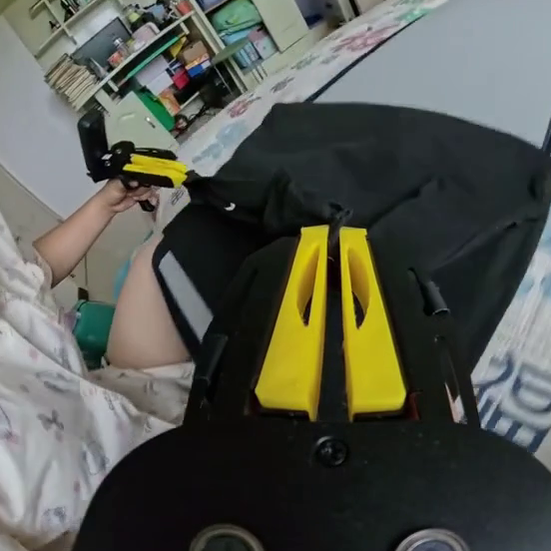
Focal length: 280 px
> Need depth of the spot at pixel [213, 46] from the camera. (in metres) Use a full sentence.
The range from the camera to the spot at pixel [213, 46] is 2.13 meters.
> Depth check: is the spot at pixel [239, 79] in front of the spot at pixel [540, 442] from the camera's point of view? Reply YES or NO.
NO
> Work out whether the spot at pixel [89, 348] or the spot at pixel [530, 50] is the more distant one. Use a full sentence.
In this photo, of the spot at pixel [89, 348] and the spot at pixel [530, 50], the more distant one is the spot at pixel [89, 348].
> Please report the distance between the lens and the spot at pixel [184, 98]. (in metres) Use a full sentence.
The spot at pixel [184, 98] lies at roughly 2.63 meters from the camera.
